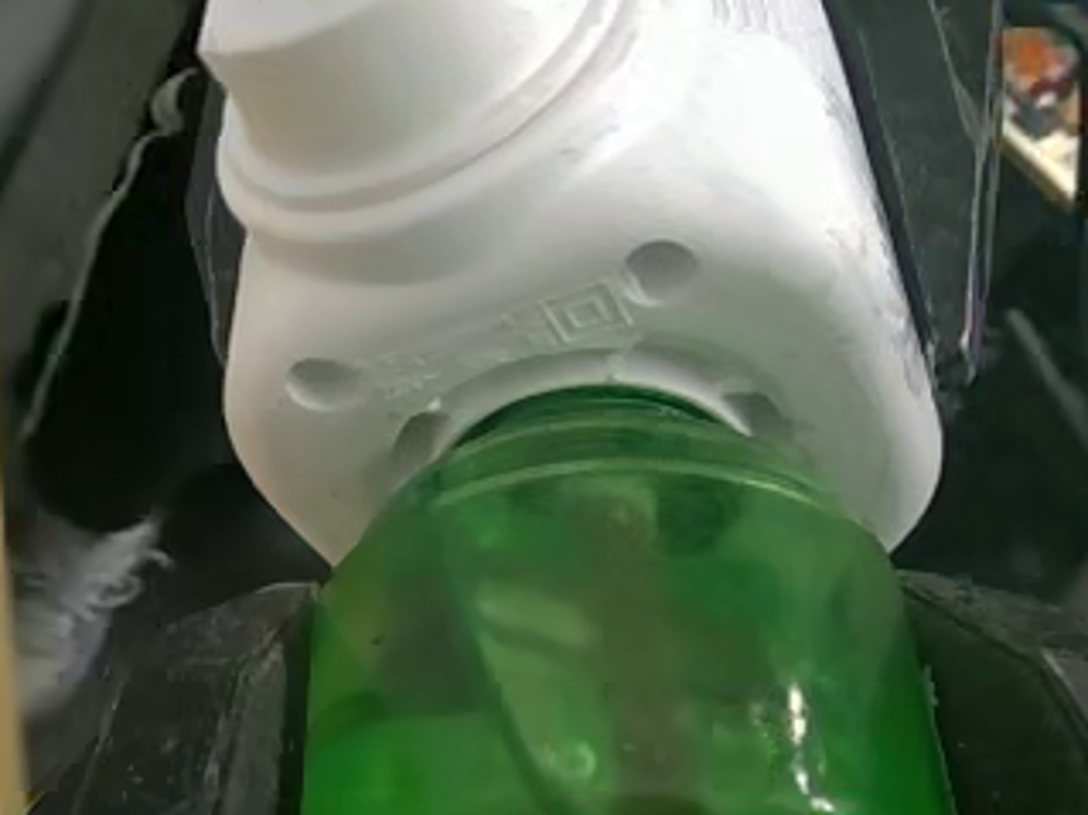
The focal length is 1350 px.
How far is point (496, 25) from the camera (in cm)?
8.6
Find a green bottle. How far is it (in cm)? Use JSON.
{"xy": [615, 738], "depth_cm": 7.3}
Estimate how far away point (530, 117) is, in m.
0.082
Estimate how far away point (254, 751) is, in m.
0.076
